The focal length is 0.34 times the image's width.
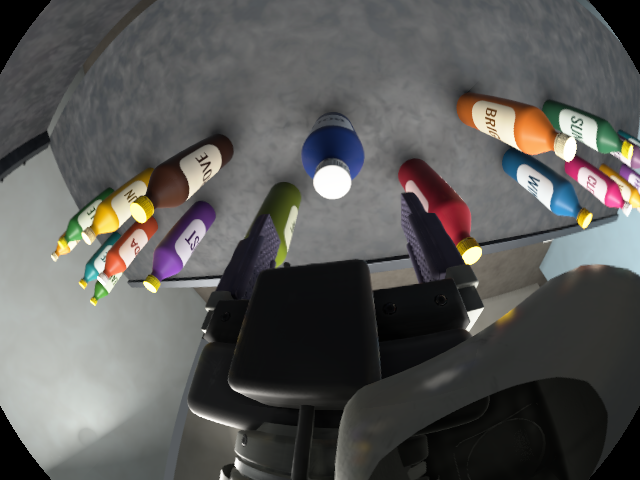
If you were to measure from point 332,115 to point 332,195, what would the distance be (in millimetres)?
190

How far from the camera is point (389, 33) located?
24.7cm

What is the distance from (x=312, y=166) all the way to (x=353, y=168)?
0.140ft

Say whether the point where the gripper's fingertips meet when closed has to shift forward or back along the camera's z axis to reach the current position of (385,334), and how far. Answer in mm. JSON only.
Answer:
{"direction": "back", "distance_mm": 99}

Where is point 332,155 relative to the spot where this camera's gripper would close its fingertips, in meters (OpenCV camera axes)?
(0.000, -0.065, 0.039)

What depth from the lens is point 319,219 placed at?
51.4 cm

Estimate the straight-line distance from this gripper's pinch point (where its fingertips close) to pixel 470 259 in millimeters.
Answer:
192

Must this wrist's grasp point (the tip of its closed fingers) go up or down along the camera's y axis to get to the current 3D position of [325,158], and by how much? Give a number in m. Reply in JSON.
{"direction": "up", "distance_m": 0.062}

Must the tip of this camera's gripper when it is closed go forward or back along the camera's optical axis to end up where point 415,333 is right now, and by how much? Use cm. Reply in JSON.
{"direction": "back", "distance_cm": 10.1}

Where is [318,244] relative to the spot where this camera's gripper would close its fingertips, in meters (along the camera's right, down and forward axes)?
(-0.016, 0.027, 0.406)

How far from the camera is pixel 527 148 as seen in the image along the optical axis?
0.179m

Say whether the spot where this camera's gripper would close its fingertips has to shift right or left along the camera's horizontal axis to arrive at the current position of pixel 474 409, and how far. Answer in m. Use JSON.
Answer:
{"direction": "right", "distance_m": 0.027}

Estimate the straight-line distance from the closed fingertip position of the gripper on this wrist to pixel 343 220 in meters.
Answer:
0.359

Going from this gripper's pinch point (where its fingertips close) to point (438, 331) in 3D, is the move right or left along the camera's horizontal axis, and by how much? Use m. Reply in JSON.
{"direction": "right", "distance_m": 0.024}

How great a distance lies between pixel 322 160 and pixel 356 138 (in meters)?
0.054

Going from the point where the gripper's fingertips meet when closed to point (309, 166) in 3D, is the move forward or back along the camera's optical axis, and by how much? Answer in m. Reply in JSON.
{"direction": "forward", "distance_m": 0.066}

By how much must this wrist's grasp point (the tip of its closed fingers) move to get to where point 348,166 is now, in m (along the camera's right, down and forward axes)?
(0.016, -0.057, 0.048)

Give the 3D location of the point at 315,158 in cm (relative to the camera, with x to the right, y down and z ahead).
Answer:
(-0.5, -8.2, 20.7)

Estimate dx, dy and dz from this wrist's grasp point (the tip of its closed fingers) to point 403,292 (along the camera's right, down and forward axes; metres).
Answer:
(0.016, 0.033, -0.089)

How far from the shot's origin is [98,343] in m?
0.860
